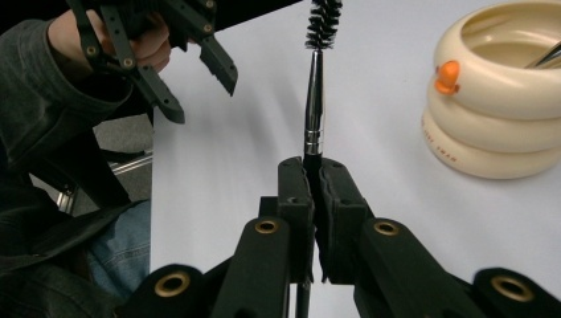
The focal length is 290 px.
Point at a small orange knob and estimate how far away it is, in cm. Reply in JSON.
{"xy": [446, 86], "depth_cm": 19.1}
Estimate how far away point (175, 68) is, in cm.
46.3
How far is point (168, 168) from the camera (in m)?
0.328
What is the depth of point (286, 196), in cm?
8.1
